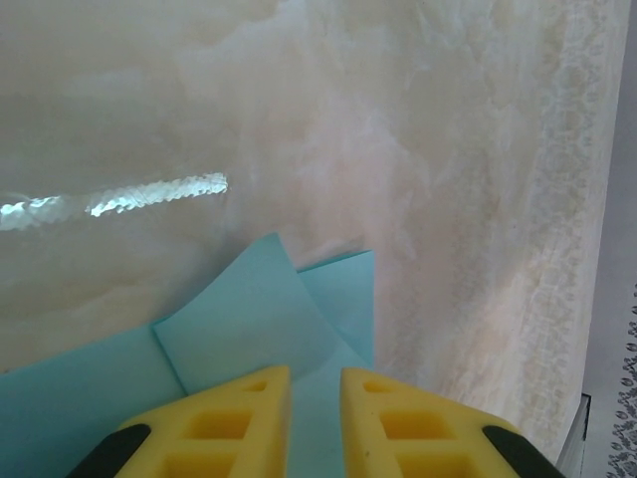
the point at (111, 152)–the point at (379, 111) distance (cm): 8
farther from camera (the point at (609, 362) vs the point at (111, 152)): point at (609, 362)
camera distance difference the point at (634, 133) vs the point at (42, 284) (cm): 44
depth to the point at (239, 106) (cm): 8
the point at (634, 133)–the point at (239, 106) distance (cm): 62
